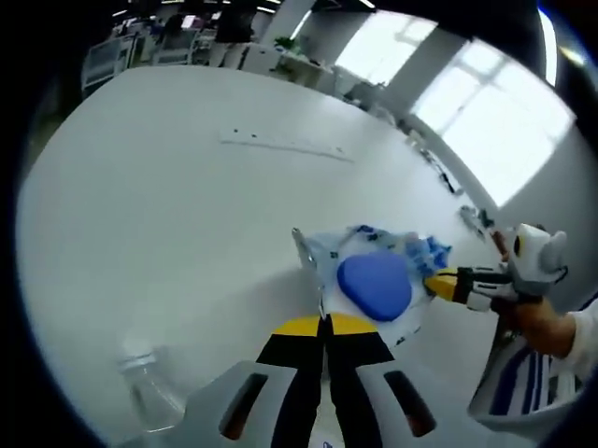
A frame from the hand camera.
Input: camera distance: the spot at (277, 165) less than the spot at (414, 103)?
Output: Yes
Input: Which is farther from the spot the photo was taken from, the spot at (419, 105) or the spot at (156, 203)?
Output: The spot at (419, 105)
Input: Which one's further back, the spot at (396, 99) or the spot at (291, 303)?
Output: The spot at (396, 99)
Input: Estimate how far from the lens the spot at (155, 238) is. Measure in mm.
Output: 140 millimetres
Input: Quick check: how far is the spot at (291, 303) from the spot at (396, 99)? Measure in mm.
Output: 3075 millimetres
